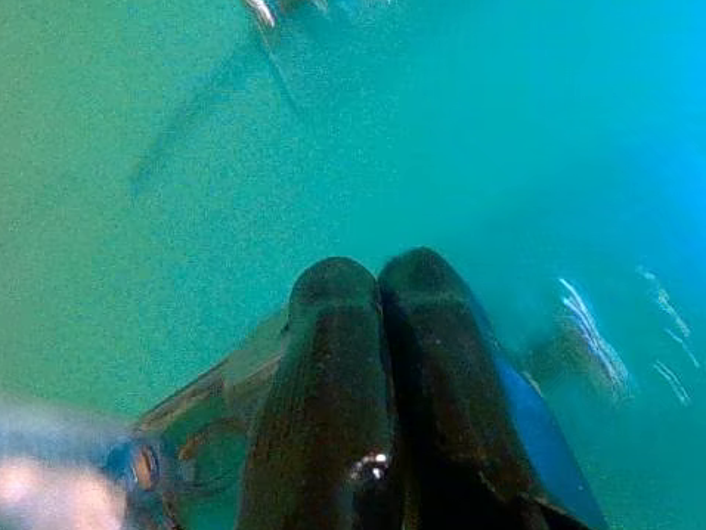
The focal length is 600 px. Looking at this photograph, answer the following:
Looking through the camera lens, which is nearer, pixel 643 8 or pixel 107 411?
pixel 643 8

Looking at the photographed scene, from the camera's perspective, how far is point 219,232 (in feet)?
0.440

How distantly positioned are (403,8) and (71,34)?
10.2 cm

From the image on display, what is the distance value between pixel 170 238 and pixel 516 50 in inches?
3.38

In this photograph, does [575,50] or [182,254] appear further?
[182,254]

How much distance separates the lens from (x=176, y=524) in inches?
5.00

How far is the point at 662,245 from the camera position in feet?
0.314

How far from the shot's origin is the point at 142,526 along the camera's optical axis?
0.128 meters

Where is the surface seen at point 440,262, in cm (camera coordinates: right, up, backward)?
(1.4, 0.1, -9.9)

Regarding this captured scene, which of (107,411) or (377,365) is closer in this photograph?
(377,365)

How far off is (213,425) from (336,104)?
0.074 metres

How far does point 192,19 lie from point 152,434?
100 mm

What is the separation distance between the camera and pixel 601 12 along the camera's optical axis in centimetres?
10.5

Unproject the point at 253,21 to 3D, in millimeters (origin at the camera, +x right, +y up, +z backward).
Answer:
(-23, 57, -137)

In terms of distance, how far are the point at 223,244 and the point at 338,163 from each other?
1.27 inches

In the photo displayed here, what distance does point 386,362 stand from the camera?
0.069 metres

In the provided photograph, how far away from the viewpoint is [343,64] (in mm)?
126

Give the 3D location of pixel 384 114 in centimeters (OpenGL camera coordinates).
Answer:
(0.6, 3.1, -12.0)

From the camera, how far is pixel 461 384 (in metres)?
0.065

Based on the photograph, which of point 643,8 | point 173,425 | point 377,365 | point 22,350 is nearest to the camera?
point 377,365

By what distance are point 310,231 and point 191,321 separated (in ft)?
0.116

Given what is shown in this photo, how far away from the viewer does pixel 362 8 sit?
0.125 m

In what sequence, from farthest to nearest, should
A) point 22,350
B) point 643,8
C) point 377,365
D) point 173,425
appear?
1. point 22,350
2. point 173,425
3. point 643,8
4. point 377,365
